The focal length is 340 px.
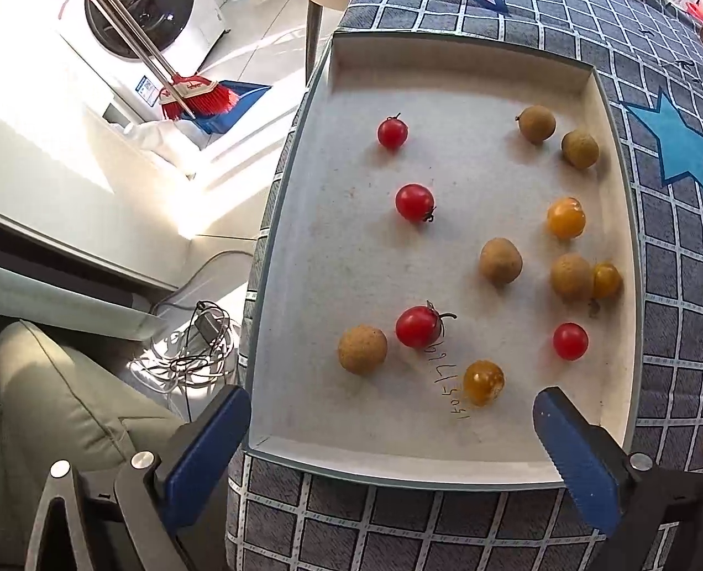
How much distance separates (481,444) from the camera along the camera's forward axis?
0.558 feet

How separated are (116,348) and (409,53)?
107.7 centimetres

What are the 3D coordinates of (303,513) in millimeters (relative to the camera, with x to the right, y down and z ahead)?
(-34, 142, 179)

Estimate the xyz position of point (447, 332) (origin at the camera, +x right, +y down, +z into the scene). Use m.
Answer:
(0.054, 0.027, 0.186)

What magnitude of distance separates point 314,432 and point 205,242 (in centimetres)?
82.3

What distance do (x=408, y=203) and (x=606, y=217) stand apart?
139 millimetres

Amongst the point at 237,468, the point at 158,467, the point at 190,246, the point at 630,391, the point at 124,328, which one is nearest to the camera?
the point at 158,467

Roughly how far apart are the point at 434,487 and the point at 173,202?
916 millimetres

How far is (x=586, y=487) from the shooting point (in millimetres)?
62

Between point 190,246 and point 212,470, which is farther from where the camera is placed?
point 190,246

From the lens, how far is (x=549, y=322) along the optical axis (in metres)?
0.18

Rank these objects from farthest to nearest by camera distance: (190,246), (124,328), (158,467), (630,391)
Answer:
(190,246) > (124,328) > (630,391) > (158,467)

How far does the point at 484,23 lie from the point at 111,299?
902 millimetres

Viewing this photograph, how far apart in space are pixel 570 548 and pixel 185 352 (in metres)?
0.89

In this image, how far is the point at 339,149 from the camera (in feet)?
0.74

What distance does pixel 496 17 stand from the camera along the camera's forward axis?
23.7 cm

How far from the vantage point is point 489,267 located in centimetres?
17.2

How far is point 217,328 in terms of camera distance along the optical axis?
80.5 centimetres

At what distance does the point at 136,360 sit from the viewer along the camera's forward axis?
0.85 meters

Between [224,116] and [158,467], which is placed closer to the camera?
[158,467]

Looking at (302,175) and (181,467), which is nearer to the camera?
(181,467)

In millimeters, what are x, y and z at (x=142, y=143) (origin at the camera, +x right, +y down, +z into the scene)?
(-594, -391, 764)

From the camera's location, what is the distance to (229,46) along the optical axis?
109.1 centimetres
